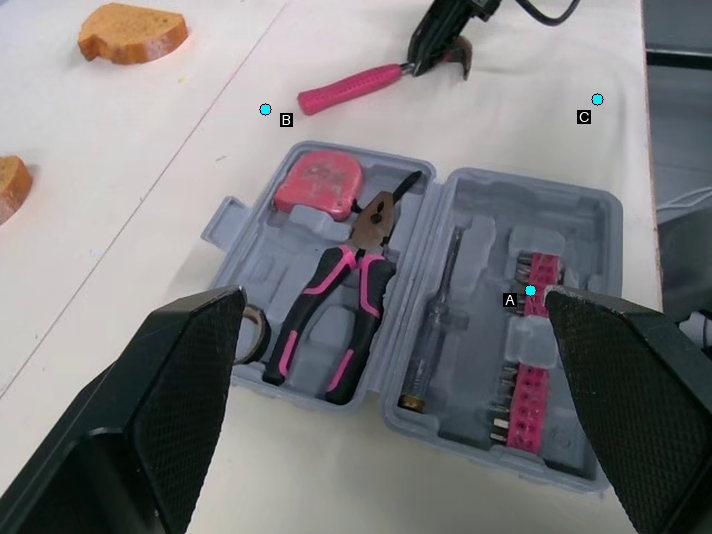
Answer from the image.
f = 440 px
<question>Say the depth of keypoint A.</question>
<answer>Approximately 0.275 m</answer>
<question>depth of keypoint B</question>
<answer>Approximately 0.420 m</answer>
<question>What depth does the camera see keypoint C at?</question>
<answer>Approximately 0.395 m</answer>
